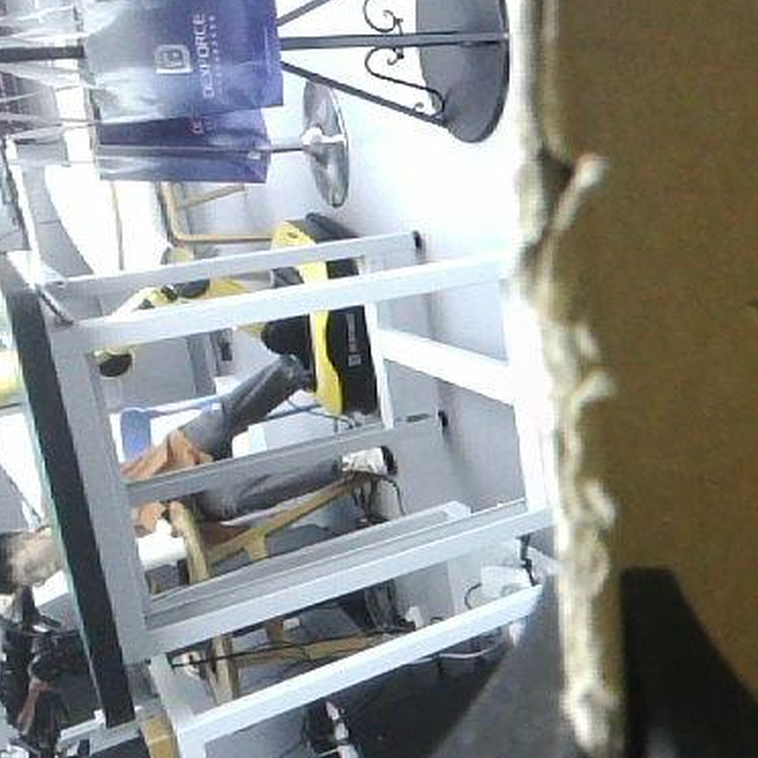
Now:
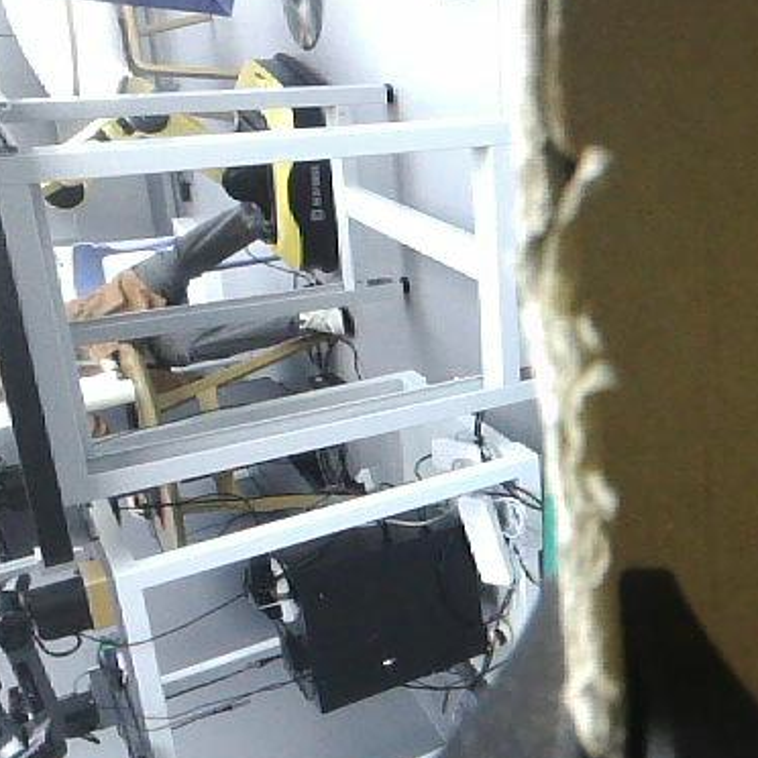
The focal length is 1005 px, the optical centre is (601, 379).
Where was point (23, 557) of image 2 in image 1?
[84, 721]
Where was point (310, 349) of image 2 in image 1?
[354, 491]
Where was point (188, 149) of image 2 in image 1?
[228, 309]
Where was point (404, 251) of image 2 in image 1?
[440, 386]
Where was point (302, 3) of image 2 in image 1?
[329, 165]
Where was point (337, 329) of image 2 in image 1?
[379, 468]
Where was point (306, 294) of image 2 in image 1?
[347, 436]
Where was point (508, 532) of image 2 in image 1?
hidden
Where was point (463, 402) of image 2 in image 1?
[508, 526]
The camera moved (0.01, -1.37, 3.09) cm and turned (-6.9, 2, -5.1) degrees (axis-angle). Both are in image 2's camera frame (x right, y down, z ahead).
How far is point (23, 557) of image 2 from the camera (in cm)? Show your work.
In image 1: (84, 721)
Lens distortion: small
Corrected for the turn = (84, 721) rotated by (6.9, -2, 5.1) degrees = (32, 548)
Disparity in x = 32 - 23 = 9 px, too small to triangulate
Depth by eye: about 187.7 cm
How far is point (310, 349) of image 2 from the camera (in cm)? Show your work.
In image 1: (354, 491)
Lens distortion: small
Corrected for the turn = (354, 491) rotated by (6.9, -2, 5.1) degrees = (314, 346)
Disparity in x = 314 - 310 = 4 px, too small to triangulate
Depth by eye: about 350.7 cm
